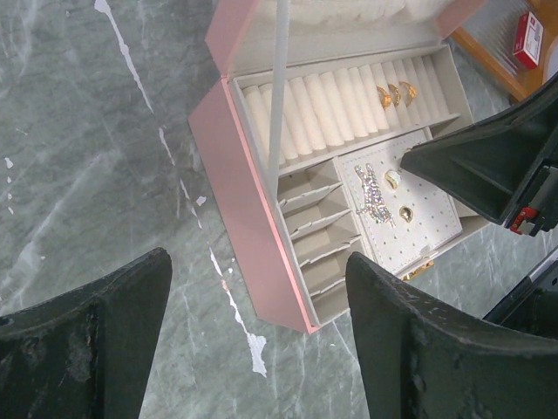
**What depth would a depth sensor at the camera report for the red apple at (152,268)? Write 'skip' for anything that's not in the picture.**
skip

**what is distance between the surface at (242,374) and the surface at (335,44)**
approx. 0.260 meters

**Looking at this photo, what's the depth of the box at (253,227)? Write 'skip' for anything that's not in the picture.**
approx. 0.258 meters

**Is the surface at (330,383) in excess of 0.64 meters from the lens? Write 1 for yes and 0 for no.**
0

